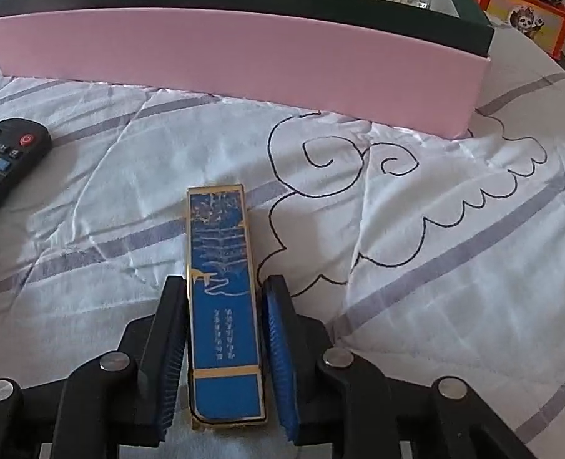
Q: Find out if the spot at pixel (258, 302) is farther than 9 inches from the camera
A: no
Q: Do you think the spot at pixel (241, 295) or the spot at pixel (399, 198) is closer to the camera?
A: the spot at pixel (241, 295)
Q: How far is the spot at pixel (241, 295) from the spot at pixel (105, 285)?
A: 1.9 inches
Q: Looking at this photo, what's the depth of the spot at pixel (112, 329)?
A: 4.3 inches
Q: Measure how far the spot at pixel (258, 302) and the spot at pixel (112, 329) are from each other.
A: 1.8 inches
